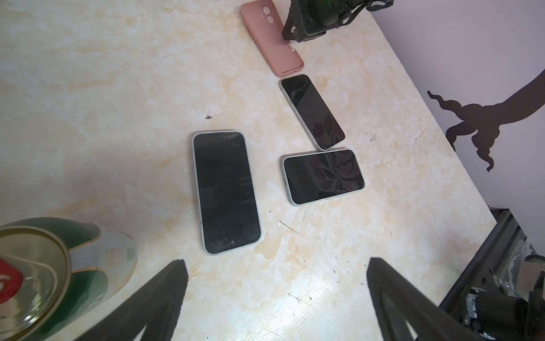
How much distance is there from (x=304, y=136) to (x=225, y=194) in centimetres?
16.9

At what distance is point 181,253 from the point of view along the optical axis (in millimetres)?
220

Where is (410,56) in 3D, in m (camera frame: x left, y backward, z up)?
(-0.416, -0.586, 0.304)

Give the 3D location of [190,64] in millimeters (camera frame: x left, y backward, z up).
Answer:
(136, -304, 145)

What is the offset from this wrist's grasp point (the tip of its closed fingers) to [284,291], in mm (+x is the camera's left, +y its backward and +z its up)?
(-12, -152, -106)

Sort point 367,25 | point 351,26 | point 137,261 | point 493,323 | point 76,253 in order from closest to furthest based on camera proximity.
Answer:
point 76,253, point 137,261, point 493,323, point 351,26, point 367,25

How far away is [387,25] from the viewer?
2.025 feet

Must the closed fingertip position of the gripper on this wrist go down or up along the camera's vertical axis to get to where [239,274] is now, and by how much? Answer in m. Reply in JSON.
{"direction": "down", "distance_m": 0.079}

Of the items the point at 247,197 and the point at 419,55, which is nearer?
the point at 247,197

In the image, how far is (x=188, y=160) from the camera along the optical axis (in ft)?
0.839

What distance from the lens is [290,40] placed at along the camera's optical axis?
40.5cm

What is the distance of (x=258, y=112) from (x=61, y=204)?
0.259m

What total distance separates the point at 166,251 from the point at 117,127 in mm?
156

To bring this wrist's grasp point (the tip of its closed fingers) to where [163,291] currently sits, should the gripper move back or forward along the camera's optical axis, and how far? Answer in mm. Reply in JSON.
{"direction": "back", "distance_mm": 17}

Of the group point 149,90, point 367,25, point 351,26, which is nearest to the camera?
point 149,90

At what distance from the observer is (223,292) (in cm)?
22.3

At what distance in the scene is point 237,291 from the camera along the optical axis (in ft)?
0.747

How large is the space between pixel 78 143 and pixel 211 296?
225 mm

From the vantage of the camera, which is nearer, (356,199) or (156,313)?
(156,313)

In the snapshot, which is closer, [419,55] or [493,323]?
[493,323]

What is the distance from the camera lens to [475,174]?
0.537 meters

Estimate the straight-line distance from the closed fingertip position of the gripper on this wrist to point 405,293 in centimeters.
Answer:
5.4

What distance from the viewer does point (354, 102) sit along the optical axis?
0.419 metres

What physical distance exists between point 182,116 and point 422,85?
0.677 metres

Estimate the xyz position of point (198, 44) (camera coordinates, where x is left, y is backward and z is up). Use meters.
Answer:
(0.130, -0.321, 0.184)

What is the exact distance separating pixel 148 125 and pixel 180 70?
99mm

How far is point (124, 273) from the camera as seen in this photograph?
16.7 cm
